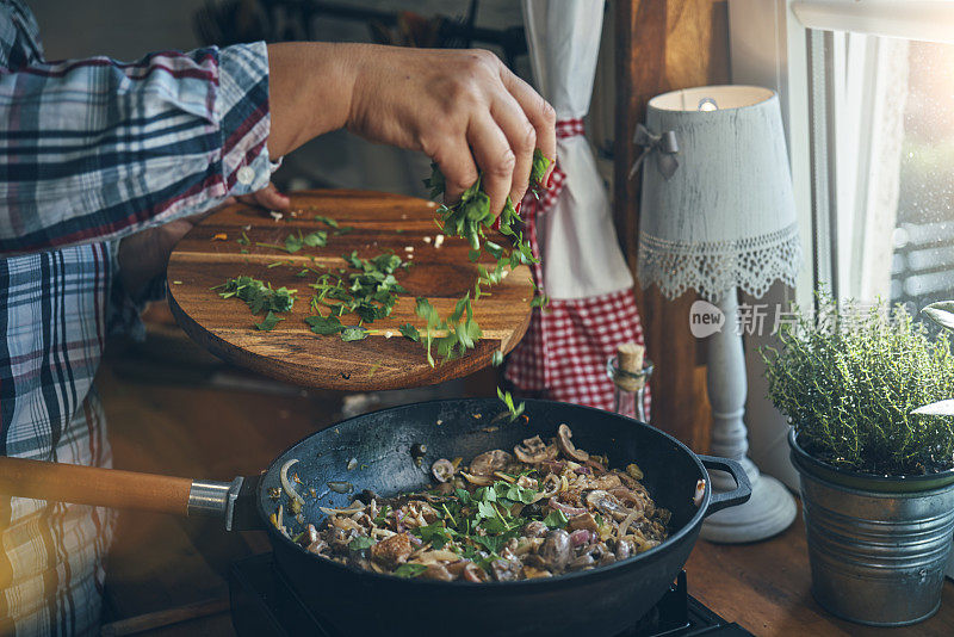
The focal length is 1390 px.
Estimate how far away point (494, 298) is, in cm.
101.0
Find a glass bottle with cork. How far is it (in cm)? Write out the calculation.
Pixel: (630, 379)
Opposite edges: (627, 342), (632, 418)
Span in the image = sqrt((632 - 627)^2 + (418 - 342)^2) = 76 px
Physical span ≈ 6.2 cm
Depth = focal length * physical span / span in the image = 1390 * 6.2 / 76 = 113.4 cm
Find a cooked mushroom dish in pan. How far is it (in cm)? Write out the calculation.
Pixel: (499, 518)
Opposite edges: (277, 525), (667, 511)
Span in the image = sqrt((667 - 277)^2 + (525 - 511)^2) = 390 px
Physical span ≈ 26.9 cm
Depth = focal length * physical span / span in the image = 1390 * 26.9 / 390 = 95.9 cm
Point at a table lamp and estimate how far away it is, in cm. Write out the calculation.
Pixel: (722, 254)
Opposite edges: (707, 90), (747, 540)
Span in the image = sqrt((747 - 707)^2 + (540 - 90)^2) = 452 px
Physical span ≈ 37.6 cm
Depth = focal length * physical span / span in the image = 1390 * 37.6 / 452 = 115.6 cm
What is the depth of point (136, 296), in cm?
118.3
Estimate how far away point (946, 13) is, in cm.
104.7
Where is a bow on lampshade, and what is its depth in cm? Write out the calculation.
Pixel: (660, 147)
Opposite edges: (636, 129), (675, 169)
Span in the image = sqrt((675 - 636)^2 + (169 - 129)^2) = 56 px
Physical span ≈ 4.7 cm
Depth = focal length * physical span / span in the image = 1390 * 4.7 / 56 = 116.7 cm
